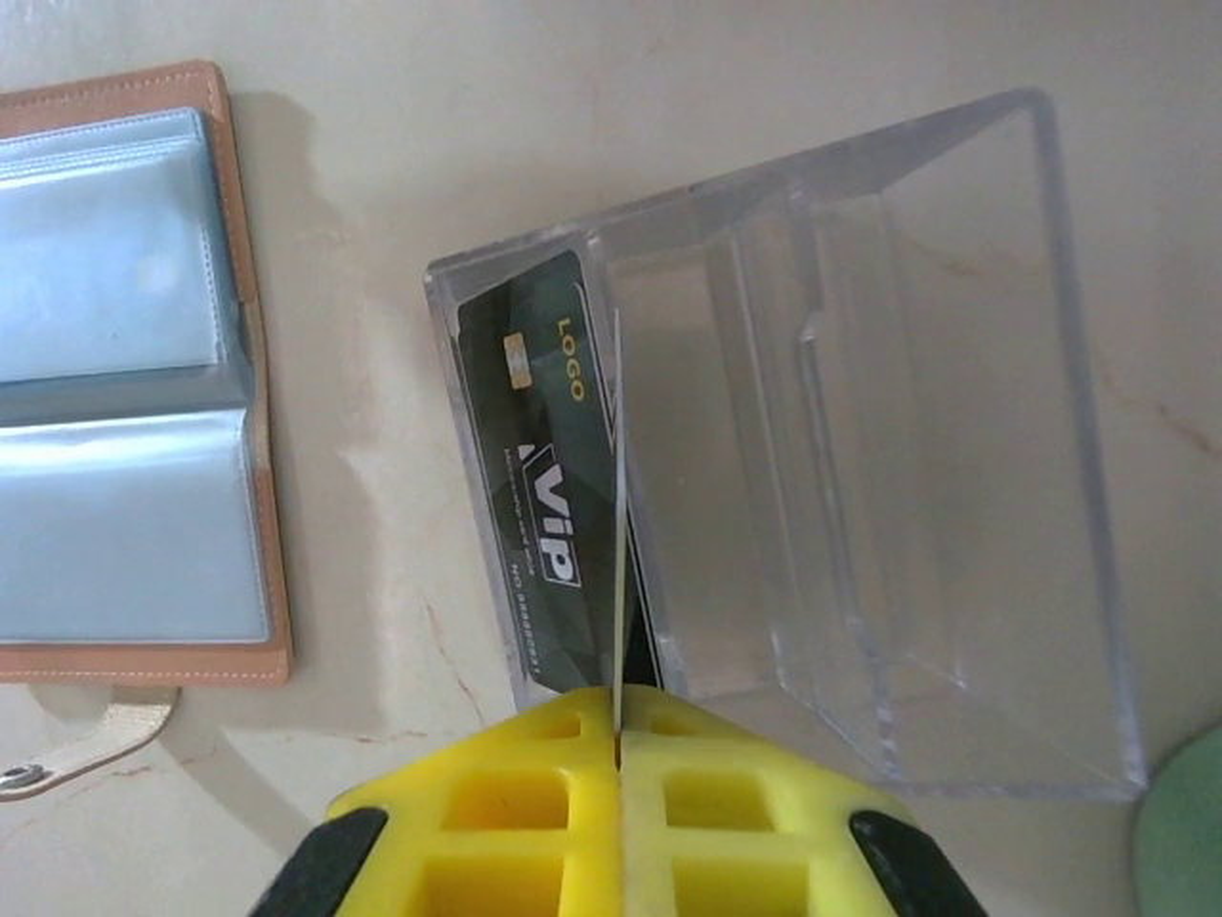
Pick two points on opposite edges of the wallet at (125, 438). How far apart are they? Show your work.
Physical span ≈ 16.7 cm
Endpoints: (95, 80), (149, 708)
Span in pixels = sqrt((149 - 95)^2 + (708 - 80)^2) = 630 px
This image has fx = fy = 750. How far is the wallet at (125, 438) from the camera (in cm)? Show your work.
Distance from the camera = focal length * physical span / span in pixels = 750 * 16.7 / 630 = 19.9 cm
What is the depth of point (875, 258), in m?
0.16
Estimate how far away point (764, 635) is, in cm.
17.7
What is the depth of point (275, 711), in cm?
20.6
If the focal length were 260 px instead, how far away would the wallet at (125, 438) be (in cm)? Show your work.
Distance from the camera = focal length * physical span / span in pixels = 260 * 16.7 / 630 = 6.9 cm
